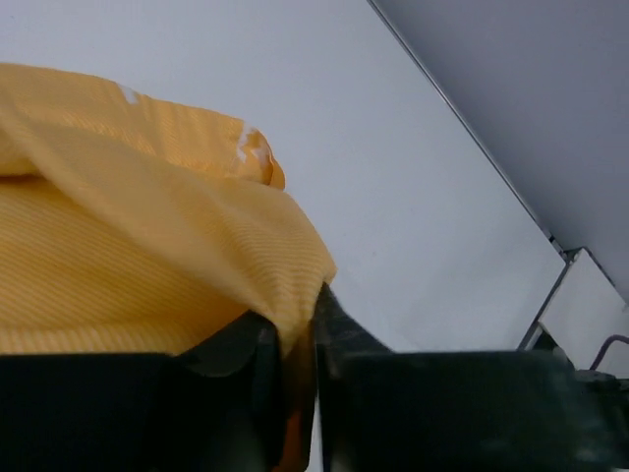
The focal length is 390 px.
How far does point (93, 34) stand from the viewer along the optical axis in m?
0.398

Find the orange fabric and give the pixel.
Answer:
(147, 266)

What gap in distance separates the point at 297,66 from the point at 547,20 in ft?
1.113

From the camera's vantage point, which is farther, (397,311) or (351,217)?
(351,217)

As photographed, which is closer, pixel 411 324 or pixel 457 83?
pixel 411 324

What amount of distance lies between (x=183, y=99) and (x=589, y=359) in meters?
0.670

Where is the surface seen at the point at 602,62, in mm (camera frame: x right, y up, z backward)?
(369, 231, -492)

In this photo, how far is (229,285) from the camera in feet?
0.435

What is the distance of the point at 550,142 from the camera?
0.588 metres

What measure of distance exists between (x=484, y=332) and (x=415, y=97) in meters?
0.354

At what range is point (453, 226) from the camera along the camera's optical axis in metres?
0.542

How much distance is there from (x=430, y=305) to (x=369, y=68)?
34.6 centimetres

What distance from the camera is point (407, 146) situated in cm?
54.5

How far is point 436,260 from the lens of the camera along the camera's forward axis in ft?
1.680

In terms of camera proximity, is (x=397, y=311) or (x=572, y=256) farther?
(x=572, y=256)

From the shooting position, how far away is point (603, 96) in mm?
512

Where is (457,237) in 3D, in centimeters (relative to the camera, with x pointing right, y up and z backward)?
(19.7, 0.6, -53.9)

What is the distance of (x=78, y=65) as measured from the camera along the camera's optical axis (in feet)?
1.254
